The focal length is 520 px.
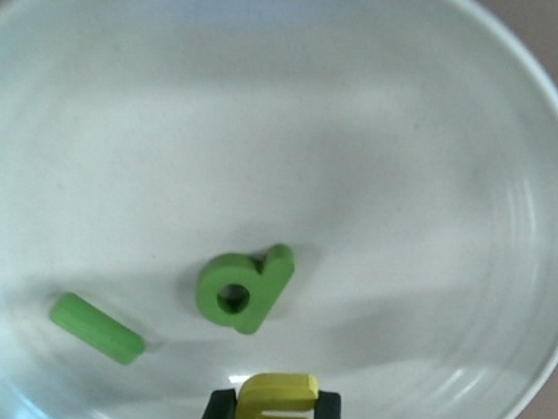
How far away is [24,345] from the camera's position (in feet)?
0.57

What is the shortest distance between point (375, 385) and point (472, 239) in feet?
0.22

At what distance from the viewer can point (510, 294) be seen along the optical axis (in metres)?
0.17

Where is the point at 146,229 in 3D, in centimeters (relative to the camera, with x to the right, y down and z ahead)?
(-4.1, 0.6, 16.5)

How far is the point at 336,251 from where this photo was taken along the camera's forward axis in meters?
0.17

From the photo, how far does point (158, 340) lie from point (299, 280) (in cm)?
5.4

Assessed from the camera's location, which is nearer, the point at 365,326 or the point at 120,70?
the point at 120,70

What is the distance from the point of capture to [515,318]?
168 millimetres

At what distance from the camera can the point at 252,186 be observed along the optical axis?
16.0cm

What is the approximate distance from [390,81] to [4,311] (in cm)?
13.8

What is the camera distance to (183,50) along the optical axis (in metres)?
0.14

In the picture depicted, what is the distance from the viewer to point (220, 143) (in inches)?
6.06

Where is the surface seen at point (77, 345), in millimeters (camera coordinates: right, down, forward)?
(-69, 47, 180)

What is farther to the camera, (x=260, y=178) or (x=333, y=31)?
(x=260, y=178)

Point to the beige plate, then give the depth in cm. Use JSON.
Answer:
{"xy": [444, 112], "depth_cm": 14.8}

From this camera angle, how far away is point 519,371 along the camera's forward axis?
0.557 feet

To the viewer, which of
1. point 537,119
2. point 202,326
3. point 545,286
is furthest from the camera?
point 202,326
